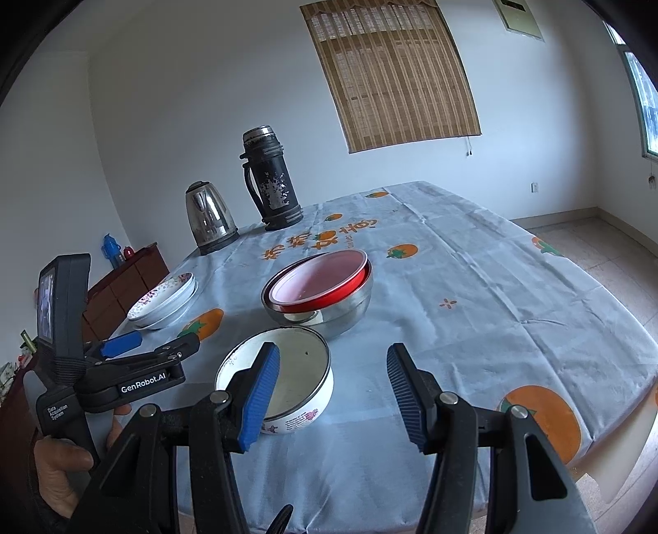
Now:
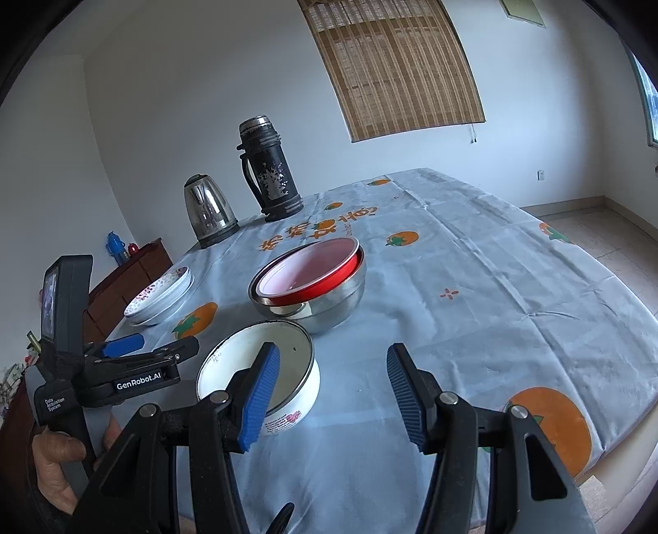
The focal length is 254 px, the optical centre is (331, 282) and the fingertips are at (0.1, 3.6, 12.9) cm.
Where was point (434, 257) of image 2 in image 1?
[434, 270]
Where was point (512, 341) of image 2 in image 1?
[506, 346]
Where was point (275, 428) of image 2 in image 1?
[295, 425]
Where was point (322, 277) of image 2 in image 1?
[334, 287]
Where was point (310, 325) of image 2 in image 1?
[322, 331]
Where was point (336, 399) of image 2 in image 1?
[348, 398]
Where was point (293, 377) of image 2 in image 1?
[311, 379]
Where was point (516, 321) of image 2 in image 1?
[510, 328]
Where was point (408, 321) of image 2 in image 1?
[411, 328]
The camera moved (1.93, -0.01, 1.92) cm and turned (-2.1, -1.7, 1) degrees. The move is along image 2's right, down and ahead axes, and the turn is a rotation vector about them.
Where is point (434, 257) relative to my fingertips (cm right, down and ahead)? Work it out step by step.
Match in image 1: (434, 270)
Lens distortion: small
Without the rotation = (434, 270) rotated by (2.1, 1.7, -1) degrees = (443, 259)
Shift in x = 443 − 434 = 9 px, too small to triangulate
Estimated depth ≈ 31.9 cm
Right of the camera ≈ 13.8 cm
Down from the camera ≈ -3.4 cm
Offset = (right, down, depth) − fingertips = (13.8, -3.4, 31.9) − (0.1, 3.6, 12.9) = (13.7, -7.0, 19.0) cm
Between the fingers? no
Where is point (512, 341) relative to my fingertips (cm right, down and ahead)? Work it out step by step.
Match in image 1: (506, 346)
Lens distortion: too large to triangulate
Estimated depth ≈ 17.4 cm
Right of the camera ≈ 15.7 cm
Down from the camera ≈ 5.1 cm
Offset = (right, down, depth) − fingertips = (15.7, 5.1, 17.4) − (0.1, 3.6, 12.9) = (15.6, 1.5, 4.5) cm
Between the fingers? no
